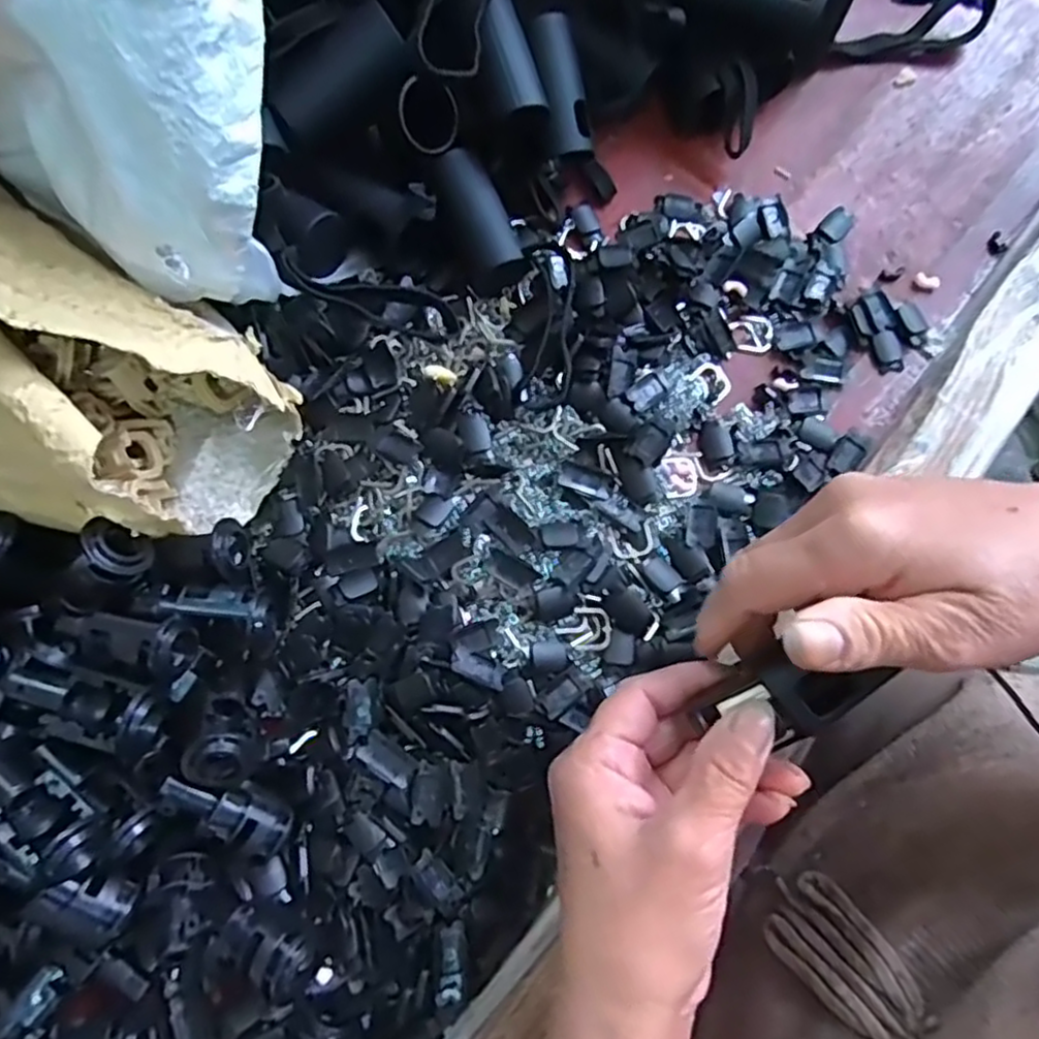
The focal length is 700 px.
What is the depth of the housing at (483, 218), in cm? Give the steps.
Edge pixels: (448, 150), (507, 285)
Physical size ~ 6.9 cm
Size in pixels = sqrt((507 - 448)**2 + (285 - 150)**2) = 147 px
Depth = focal length * physical size / size in pixels = 700 * 6.9 / 147 = 32.9 cm
